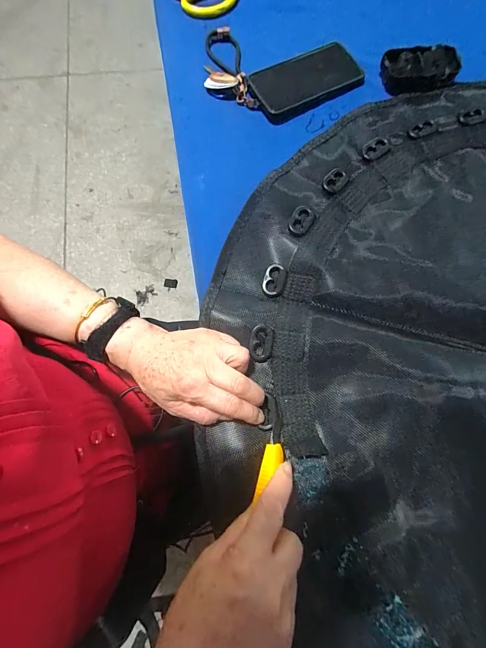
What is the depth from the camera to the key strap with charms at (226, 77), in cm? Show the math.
Opposite edges: (221, 27), (249, 109)
Actual size parallel to the image plane ≈ 12.7 cm
Apparent size = √((249 − 221)² + (109 − 27)²) = 87 px
Focal length ≈ 290 px
Distance from the camera = focal length × actual size / apparent size = 290 × 12.7 / 87 = 42.3 cm
